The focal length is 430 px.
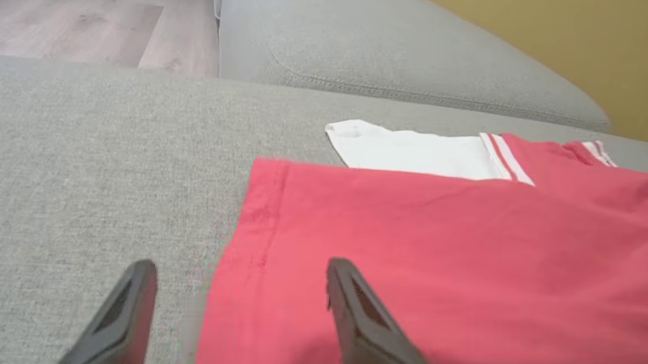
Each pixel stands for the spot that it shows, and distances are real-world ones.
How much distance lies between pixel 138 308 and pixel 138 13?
84.02 inches

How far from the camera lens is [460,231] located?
194mm

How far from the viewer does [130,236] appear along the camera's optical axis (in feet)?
0.551

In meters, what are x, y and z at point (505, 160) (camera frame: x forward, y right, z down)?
(0.310, 0.116, -0.012)

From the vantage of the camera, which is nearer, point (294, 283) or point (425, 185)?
point (294, 283)

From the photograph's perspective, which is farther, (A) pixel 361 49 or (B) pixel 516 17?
(B) pixel 516 17

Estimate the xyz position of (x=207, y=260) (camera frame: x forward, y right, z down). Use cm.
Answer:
(16.9, -4.7, 3.2)

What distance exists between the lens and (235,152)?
0.808ft

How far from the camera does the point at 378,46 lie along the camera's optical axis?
66.5 centimetres

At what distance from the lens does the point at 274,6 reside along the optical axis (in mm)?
825

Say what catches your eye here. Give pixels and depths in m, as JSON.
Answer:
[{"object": "yellow backrest", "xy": [599, 1], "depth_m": 0.868}]

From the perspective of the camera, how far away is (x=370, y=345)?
80 millimetres

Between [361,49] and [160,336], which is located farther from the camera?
[361,49]

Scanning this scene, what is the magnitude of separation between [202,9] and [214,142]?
7.209ft

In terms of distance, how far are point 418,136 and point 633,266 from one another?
0.156 m

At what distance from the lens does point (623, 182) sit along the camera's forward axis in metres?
0.302

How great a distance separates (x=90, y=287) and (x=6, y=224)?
5.2 centimetres

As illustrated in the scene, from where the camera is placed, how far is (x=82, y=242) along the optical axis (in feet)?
0.520
